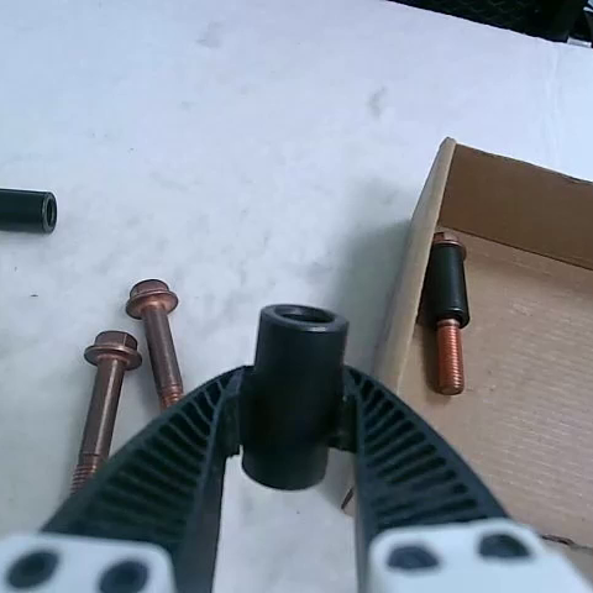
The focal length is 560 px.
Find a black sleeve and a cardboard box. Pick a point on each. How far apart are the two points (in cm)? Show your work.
Black sleeve: at (298, 358), depth ≈ 11.8 cm
Cardboard box: at (552, 234), depth ≈ 26.0 cm
Offset in the image plane ≈ 12.2 cm
Depth offset = 26.0 - 11.8 = 14.2 cm
Total distance = sqrt(offset in the image plane^2 + depth offset^2) = sqrt(12.2^2 + 14.2^2) = 18.7 cm
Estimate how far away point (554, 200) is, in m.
0.245
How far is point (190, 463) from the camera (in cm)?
9.6
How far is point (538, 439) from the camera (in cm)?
22.7
